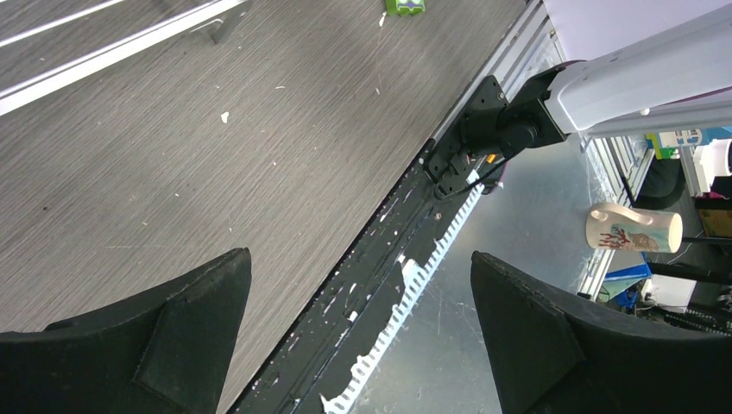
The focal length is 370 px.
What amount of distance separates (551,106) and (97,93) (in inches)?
16.60

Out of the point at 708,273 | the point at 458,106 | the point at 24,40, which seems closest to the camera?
the point at 24,40

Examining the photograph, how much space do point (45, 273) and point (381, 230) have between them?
31.8 centimetres

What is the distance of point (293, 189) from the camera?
390 millimetres

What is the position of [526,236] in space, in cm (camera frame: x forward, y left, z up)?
(64.8, -28.1, -4.7)

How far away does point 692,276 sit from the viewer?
2.66m

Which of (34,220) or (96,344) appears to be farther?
(34,220)

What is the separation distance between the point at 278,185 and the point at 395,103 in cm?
18.6

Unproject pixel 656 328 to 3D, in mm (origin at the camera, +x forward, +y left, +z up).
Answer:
(67, -53, -22)

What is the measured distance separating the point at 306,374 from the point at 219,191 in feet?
0.72

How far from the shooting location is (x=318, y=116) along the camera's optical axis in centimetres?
40.2

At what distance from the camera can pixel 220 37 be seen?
13.04 inches

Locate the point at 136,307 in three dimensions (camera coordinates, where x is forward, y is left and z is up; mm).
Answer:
(85, 53, -23)

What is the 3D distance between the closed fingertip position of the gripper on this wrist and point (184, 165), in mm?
244

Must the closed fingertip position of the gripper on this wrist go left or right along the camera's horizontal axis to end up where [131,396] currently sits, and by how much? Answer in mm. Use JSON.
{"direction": "left", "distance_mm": 44}

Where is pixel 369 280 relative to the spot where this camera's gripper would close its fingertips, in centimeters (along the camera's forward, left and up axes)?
(30.3, -0.6, -6.9)

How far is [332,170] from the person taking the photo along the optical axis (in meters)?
0.42

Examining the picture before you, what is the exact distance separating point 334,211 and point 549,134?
258 mm

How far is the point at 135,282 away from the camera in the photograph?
1.014 feet

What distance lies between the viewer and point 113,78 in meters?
0.29

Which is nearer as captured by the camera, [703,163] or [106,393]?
[106,393]

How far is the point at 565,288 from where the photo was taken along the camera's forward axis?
2.423ft

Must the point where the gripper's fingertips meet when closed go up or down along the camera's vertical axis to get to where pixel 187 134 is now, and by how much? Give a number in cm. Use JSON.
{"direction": "up", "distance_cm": 8.4}

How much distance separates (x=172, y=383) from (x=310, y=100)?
34.5 cm

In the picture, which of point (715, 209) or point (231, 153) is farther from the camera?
point (715, 209)

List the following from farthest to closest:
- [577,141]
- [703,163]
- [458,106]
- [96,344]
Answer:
[703,163]
[577,141]
[458,106]
[96,344]

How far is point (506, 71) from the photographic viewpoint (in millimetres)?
592
